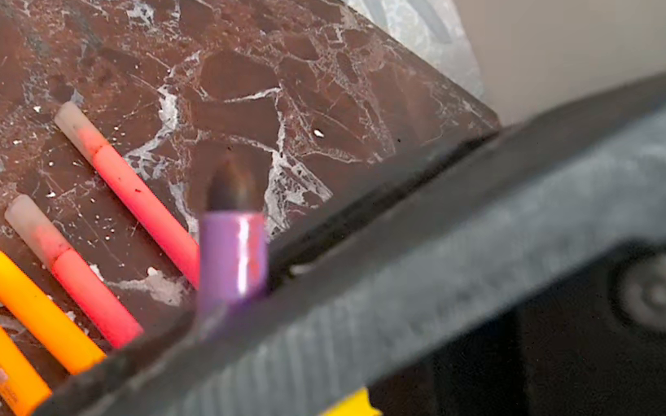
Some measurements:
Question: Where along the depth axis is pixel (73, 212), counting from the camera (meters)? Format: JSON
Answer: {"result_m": 0.264}

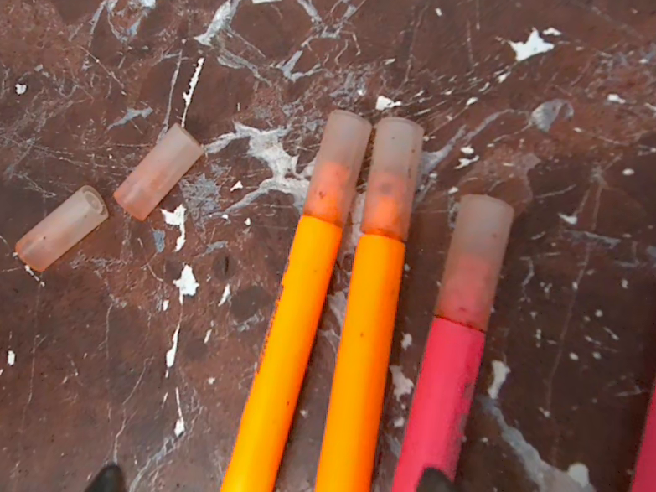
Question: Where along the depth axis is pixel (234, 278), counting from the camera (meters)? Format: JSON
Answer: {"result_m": 0.204}

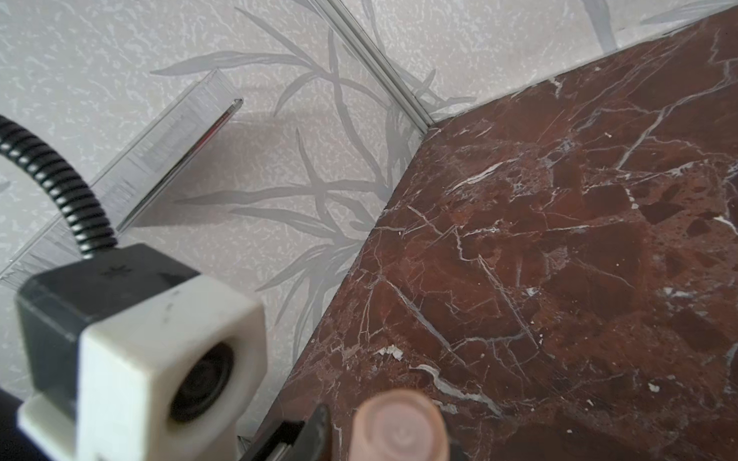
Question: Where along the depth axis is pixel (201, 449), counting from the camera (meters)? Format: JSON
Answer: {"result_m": 0.078}

